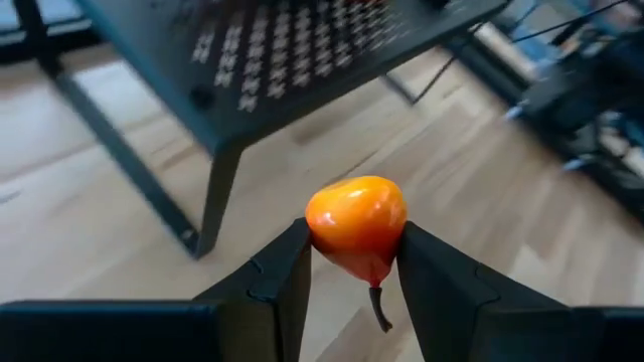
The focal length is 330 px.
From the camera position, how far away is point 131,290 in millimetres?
203

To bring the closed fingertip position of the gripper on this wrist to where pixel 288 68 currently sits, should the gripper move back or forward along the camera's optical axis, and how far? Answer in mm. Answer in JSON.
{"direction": "forward", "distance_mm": 43}

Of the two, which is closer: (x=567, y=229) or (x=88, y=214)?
(x=88, y=214)

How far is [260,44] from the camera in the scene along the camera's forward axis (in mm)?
154

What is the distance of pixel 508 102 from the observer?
0.480m

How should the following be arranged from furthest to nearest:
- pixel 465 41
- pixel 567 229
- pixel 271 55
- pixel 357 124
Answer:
pixel 465 41, pixel 567 229, pixel 357 124, pixel 271 55

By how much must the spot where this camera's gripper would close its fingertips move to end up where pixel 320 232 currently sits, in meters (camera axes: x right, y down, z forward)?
(-0.011, -0.005, -0.015)

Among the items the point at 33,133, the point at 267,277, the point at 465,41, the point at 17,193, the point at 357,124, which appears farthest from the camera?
the point at 465,41

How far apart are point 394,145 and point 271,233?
0.569 ft

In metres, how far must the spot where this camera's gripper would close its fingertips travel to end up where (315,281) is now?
0.149

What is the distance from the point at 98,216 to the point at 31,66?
143 mm

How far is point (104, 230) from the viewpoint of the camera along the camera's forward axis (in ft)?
0.705

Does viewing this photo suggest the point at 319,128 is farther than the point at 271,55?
Yes

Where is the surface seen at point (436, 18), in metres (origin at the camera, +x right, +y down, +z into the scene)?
(0.081, -0.119, 0.233)

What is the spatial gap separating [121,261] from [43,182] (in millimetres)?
77

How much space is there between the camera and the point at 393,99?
393 mm

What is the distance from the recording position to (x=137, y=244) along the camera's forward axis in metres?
0.218

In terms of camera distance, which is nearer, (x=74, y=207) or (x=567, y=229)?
(x=74, y=207)

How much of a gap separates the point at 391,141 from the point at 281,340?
31.1 centimetres

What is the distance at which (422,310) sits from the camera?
0.082 m

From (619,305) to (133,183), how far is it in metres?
0.489

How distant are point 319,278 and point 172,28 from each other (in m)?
0.188

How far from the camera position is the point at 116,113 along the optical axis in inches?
10.22

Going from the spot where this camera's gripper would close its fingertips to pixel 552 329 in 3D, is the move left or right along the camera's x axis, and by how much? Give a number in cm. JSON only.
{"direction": "right", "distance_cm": 2.0}

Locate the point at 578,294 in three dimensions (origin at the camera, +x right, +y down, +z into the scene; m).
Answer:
(0.264, 0.115, 0.335)

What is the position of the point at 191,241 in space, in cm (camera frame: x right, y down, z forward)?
(-9.3, 4.1, 22.9)

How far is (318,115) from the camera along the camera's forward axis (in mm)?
336
